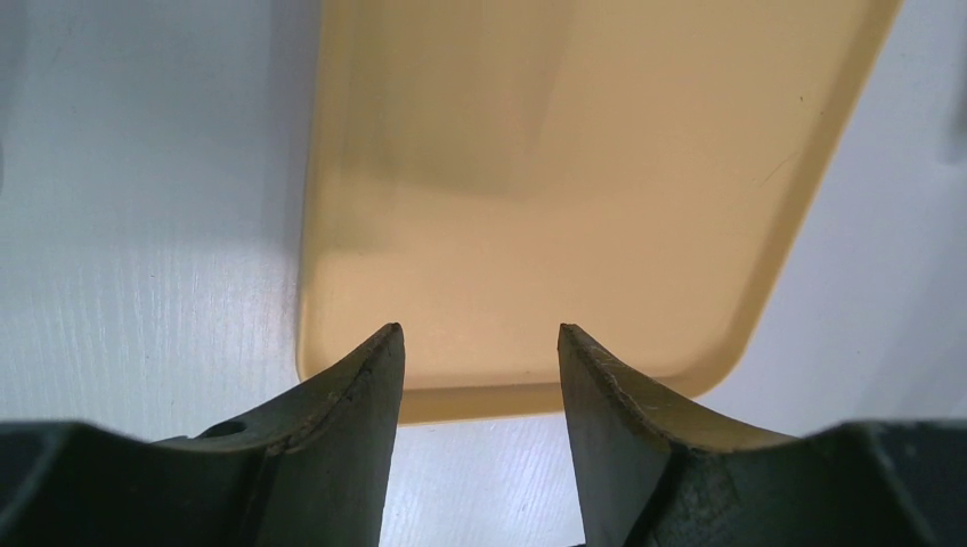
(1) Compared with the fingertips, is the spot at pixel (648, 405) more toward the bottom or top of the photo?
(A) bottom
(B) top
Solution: A
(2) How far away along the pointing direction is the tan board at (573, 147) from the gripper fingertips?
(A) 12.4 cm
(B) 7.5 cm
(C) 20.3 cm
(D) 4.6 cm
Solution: B
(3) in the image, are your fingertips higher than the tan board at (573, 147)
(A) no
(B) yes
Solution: A
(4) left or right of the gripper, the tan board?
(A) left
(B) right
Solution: B
